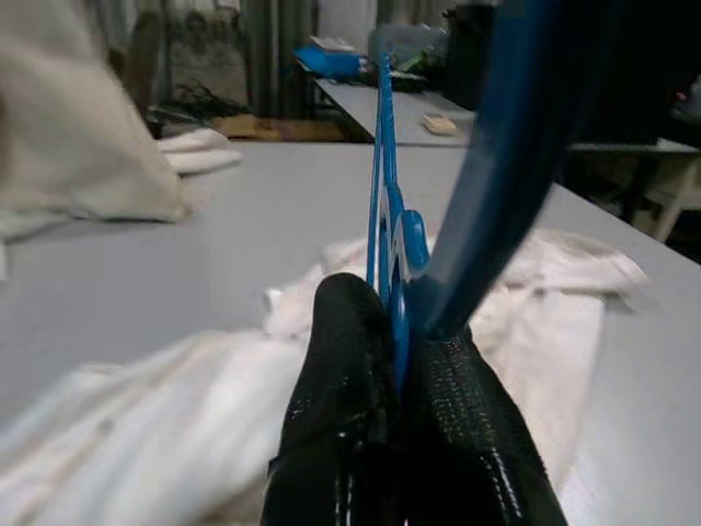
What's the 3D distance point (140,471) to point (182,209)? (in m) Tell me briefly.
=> Straight-line distance, point (140,471) to point (182,209): 0.347 m.
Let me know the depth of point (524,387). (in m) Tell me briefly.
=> From the lens, point (524,387) is about 0.249 m away.
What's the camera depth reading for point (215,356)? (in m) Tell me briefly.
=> Point (215,356) appears at a camera distance of 0.177 m.
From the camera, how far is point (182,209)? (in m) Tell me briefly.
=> The distance from the camera to point (182,209) is 0.446 m.
